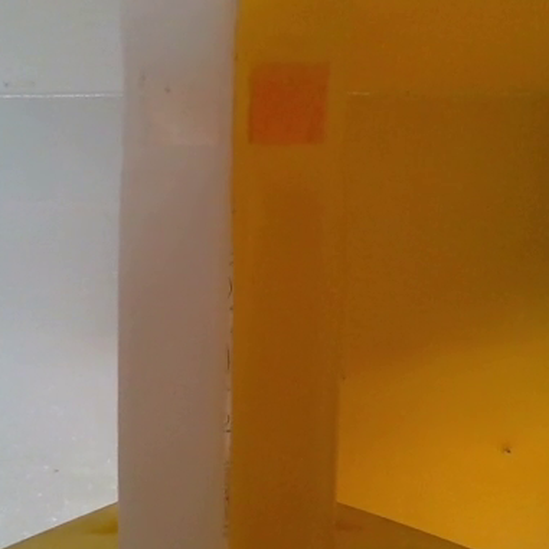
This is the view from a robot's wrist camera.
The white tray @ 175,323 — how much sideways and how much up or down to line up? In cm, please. Left: 0.5 centimeters, up: 4.8 centimeters
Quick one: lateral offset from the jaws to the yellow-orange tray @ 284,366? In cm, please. Right: 0.5 centimeters
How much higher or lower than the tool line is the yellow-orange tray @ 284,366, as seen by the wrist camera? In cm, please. Up: 4.5 centimeters
